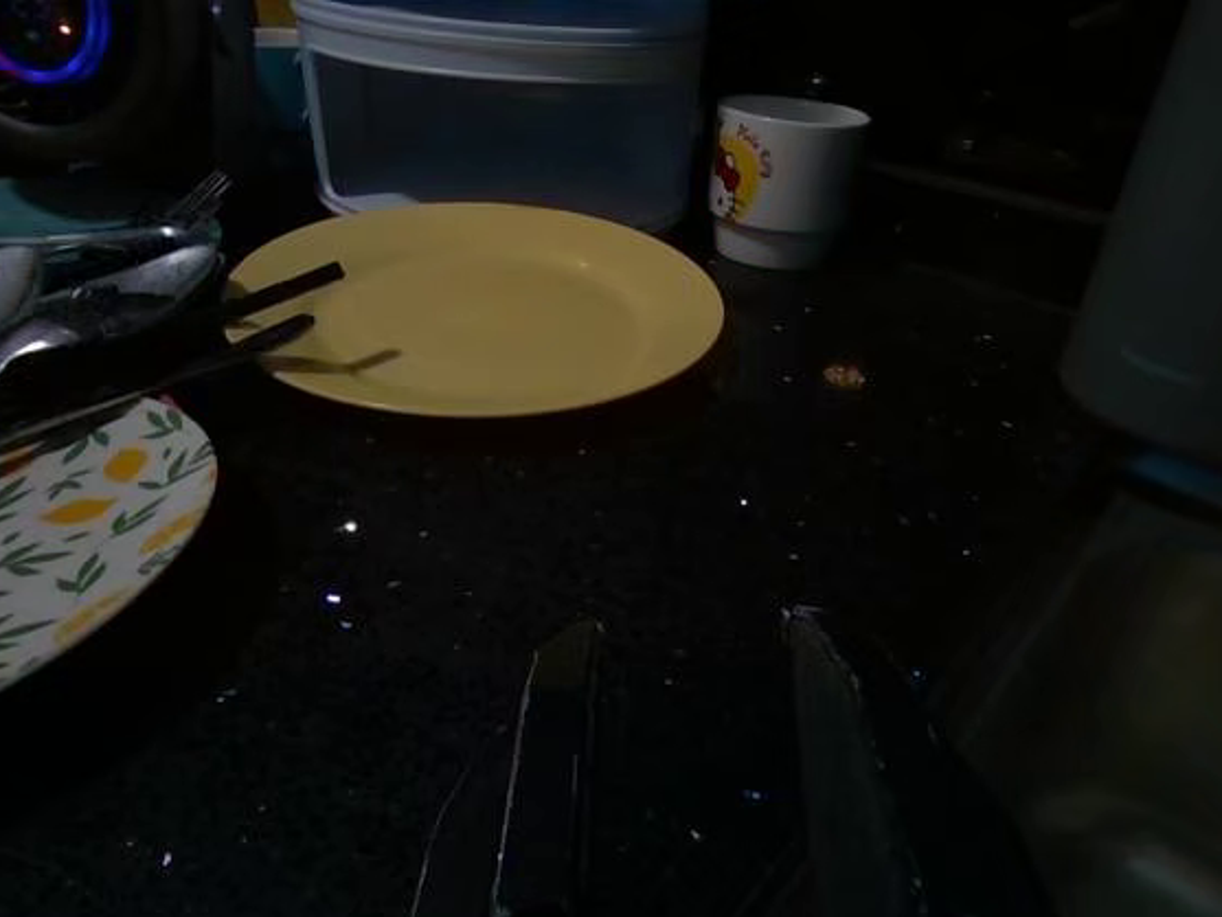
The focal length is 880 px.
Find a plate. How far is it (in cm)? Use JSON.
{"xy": [470, 308], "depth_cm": 40.0}
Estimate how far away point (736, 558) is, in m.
0.275
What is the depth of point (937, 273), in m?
0.507
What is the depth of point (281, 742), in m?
0.201
